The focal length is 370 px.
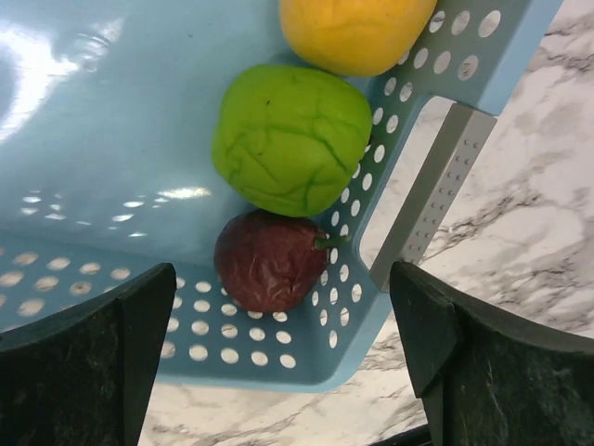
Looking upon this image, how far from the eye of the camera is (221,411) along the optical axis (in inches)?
11.74

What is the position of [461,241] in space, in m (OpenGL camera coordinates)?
(0.112, -0.011, -0.251)

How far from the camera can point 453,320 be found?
0.297ft

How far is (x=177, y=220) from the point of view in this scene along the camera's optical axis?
8.35 inches

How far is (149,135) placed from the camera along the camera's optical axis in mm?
187

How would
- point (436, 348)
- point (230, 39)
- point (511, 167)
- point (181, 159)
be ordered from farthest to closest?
point (511, 167) > point (181, 159) > point (230, 39) > point (436, 348)

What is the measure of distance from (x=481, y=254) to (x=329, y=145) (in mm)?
174

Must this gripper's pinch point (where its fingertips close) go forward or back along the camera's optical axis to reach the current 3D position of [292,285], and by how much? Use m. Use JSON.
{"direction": "forward", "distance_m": 0.021}

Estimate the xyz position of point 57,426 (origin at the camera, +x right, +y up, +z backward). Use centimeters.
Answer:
(-5.0, -4.2, -7.4)

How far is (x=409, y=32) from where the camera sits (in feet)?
0.45

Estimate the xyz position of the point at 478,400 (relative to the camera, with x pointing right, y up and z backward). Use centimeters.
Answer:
(3.9, -3.8, -7.9)

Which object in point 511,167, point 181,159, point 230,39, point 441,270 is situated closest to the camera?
point 230,39

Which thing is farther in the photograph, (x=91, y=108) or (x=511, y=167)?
(x=511, y=167)

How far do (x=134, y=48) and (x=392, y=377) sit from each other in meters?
0.30

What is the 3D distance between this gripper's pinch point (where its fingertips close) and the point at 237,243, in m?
0.03

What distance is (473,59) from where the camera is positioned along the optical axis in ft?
0.40

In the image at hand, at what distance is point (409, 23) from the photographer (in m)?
0.13

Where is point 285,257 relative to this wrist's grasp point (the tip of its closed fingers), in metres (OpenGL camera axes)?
(0.001, 0.003, -0.017)

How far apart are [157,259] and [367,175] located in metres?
0.14

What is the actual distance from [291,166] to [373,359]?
0.685 ft

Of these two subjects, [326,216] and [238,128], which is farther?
[326,216]

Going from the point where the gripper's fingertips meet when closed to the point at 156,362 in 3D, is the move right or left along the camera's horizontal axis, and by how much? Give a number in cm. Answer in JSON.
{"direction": "left", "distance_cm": 4.3}

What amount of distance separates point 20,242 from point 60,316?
14.0 centimetres

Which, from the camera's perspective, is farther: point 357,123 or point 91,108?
point 91,108

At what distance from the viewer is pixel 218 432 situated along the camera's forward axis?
1.021 ft

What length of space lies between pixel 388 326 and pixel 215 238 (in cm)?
14.9

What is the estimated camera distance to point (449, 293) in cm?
10.5
